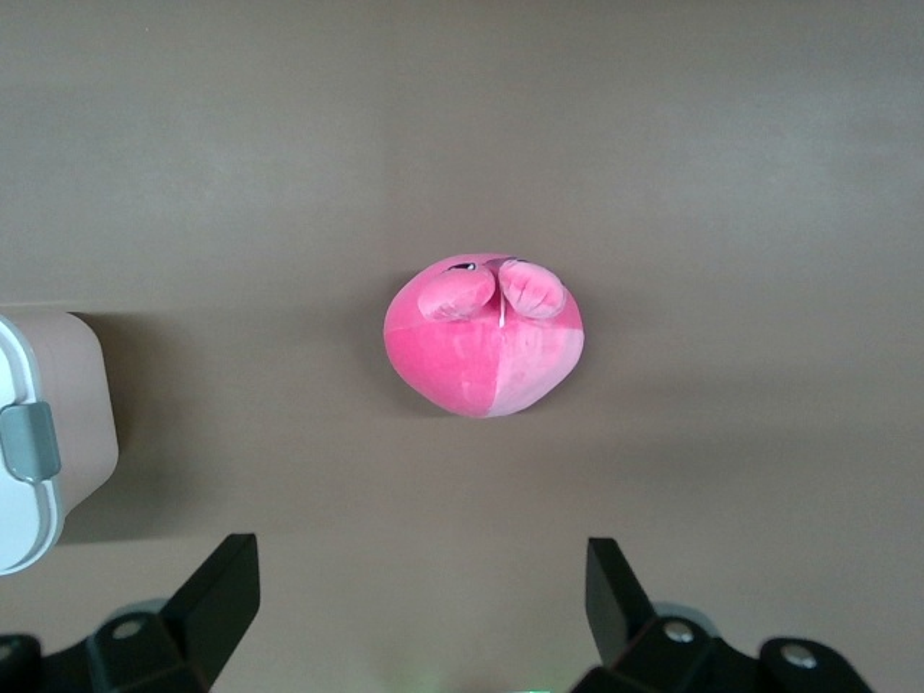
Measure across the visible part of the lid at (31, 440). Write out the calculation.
Real span ~ 18.2 cm
Edges: (31, 352), (31, 563)
Apparent span = 563 - 352 = 211 px
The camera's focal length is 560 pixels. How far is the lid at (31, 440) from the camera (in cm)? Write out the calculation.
Depth = focal length * real span / apparent span = 560 * 18.2 / 211 = 48.3 cm
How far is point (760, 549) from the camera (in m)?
0.640
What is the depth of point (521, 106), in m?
0.559
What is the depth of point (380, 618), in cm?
64.6
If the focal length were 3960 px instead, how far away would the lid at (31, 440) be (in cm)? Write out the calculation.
Depth = focal length * real span / apparent span = 3960 * 18.2 / 211 = 341.6 cm
